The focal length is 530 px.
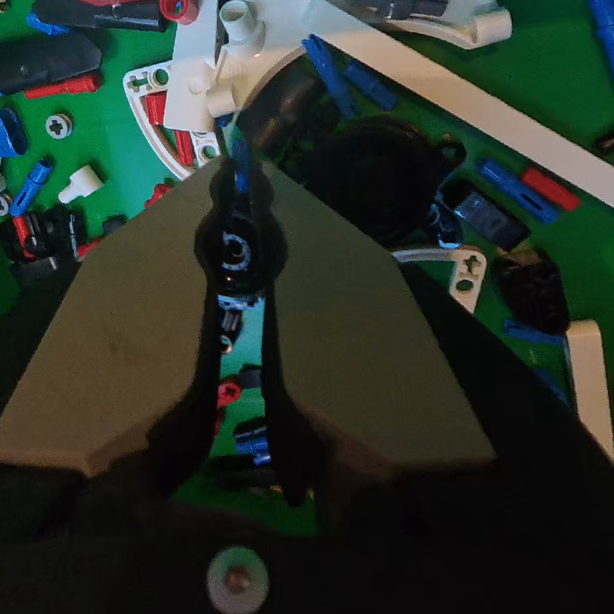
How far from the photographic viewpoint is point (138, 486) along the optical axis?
2.79 inches

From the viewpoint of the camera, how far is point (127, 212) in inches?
6.51

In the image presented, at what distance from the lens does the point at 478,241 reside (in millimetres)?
156

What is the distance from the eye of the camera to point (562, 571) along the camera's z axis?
0.209 feet

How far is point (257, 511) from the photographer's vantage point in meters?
0.208

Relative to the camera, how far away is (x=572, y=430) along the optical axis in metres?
0.076

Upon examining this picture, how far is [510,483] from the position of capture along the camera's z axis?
0.230ft

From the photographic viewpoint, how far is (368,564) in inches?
2.26
